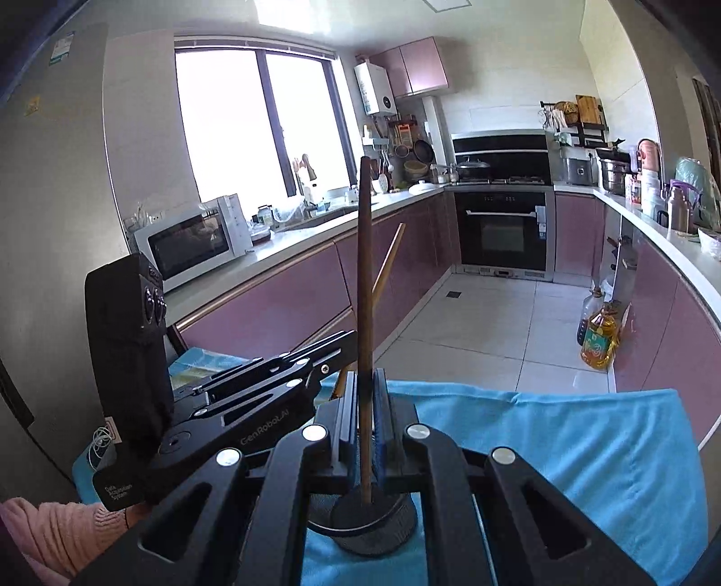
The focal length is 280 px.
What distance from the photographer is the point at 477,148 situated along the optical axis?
2.069 meters

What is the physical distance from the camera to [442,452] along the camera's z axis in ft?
0.222

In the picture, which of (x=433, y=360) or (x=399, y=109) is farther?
(x=399, y=109)

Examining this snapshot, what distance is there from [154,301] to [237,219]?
1.020 m

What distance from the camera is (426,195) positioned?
181.5cm

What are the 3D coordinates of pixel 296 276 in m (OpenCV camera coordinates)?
(-0.249, -0.136, 1.026)

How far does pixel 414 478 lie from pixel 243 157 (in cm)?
183.0

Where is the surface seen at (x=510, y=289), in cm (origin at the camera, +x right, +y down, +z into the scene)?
(118.6, -18.0, 197.5)

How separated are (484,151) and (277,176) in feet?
5.926

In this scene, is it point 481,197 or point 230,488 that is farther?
point 481,197

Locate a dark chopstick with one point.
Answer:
(363, 252)

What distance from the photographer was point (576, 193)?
1429 mm

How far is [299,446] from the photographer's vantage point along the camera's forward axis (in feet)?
0.231

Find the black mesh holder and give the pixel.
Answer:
(369, 523)

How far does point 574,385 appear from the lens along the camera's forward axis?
1.053 meters

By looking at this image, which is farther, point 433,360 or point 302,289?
point 433,360

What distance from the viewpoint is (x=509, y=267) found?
2.100 meters

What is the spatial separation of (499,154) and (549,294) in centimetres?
129.9

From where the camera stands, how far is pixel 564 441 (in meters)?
0.218
